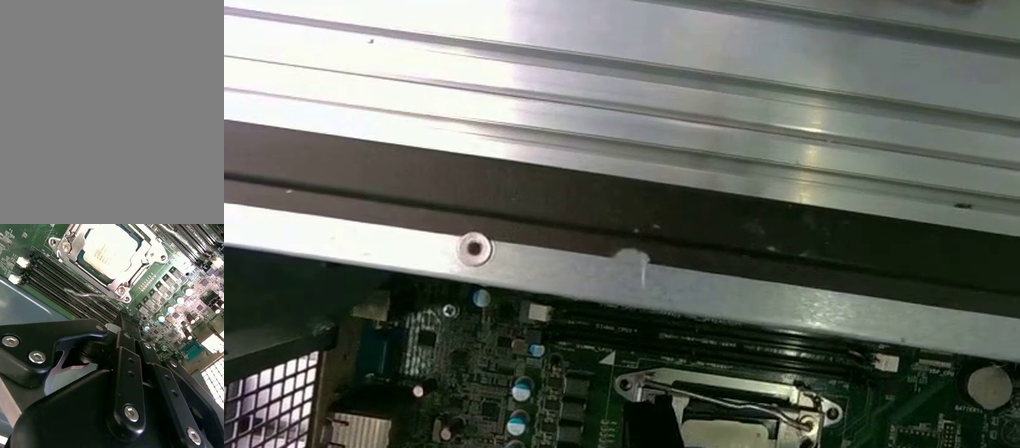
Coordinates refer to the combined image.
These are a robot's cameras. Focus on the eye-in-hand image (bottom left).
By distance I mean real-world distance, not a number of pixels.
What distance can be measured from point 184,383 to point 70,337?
6.7 cm

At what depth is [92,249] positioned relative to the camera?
6.86 inches

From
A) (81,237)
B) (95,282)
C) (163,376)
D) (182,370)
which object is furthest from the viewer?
(95,282)

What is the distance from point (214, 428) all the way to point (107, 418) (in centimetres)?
5.2

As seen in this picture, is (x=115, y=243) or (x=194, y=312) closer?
(x=115, y=243)

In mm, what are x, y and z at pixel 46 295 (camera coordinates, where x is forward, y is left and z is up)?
(205, 73, 45)

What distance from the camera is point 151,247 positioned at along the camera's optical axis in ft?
0.578

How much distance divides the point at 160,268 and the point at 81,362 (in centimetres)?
13.6

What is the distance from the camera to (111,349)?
11.3 centimetres

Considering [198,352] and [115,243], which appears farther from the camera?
[198,352]

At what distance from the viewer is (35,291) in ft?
0.667

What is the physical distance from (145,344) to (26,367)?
0.080 m

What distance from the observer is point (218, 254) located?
0.169 metres

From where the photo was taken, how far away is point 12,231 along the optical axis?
0.175 metres

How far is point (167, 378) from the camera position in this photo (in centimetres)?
9.3

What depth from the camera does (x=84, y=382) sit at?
0.075 m

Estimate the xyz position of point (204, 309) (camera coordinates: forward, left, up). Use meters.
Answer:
(0.213, -0.108, 0.030)
